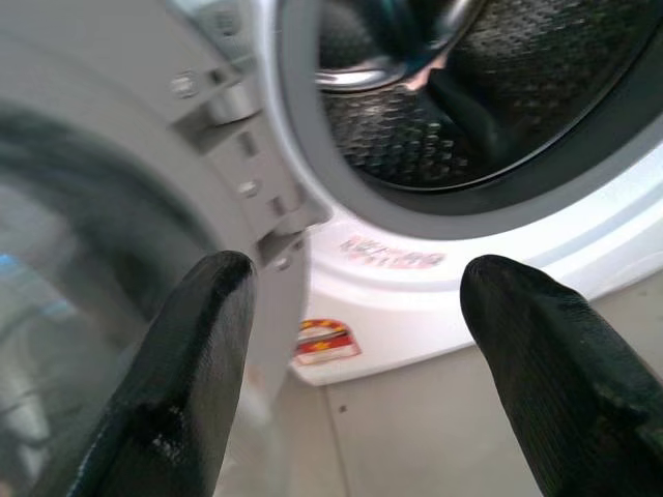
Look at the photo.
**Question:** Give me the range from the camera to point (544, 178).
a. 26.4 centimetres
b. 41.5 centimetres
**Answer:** b. 41.5 centimetres

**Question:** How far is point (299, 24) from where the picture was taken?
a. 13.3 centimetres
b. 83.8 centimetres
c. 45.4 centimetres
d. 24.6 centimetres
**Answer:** d. 24.6 centimetres

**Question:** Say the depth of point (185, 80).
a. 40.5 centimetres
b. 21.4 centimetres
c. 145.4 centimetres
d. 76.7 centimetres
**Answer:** b. 21.4 centimetres

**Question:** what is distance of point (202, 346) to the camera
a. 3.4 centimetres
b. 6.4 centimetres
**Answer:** b. 6.4 centimetres

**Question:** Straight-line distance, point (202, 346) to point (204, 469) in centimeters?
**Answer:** 2.1 centimetres

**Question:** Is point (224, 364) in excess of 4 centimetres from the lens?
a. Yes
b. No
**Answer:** a. Yes

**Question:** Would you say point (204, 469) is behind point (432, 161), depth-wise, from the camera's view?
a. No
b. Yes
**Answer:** a. No

